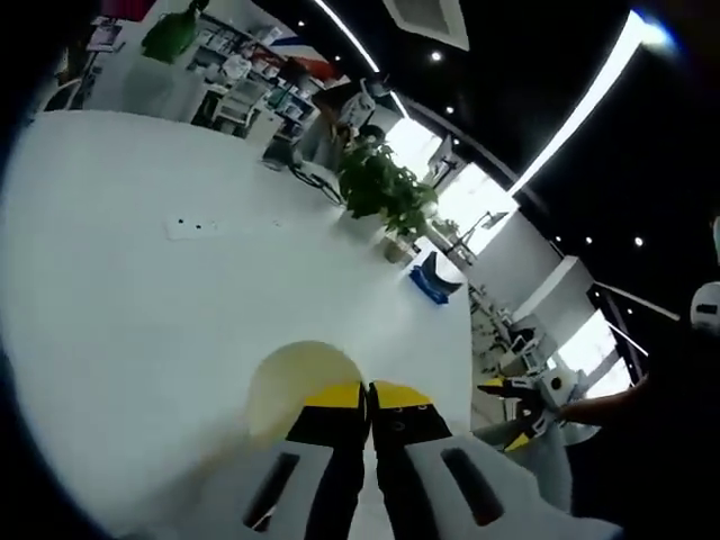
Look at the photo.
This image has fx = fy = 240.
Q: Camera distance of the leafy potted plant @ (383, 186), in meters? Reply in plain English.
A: Looking through the camera, the leafy potted plant @ (383, 186) is about 0.655 meters away.
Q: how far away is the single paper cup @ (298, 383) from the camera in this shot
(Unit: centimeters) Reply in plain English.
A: In this image, the depth of the single paper cup @ (298, 383) is roughly 10.8 centimeters.
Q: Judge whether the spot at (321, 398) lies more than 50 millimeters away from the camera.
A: yes
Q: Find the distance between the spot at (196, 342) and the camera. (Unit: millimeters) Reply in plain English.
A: In this image, the depth of the spot at (196, 342) is roughly 197 millimeters.
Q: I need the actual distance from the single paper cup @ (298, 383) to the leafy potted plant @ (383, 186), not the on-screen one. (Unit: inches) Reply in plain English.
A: Going straight from the single paper cup @ (298, 383) to the leafy potted plant @ (383, 186) covers 24.7 inches.
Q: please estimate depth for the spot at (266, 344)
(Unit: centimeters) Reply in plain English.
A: The spot at (266, 344) sits 26.3 centimeters from the camera.
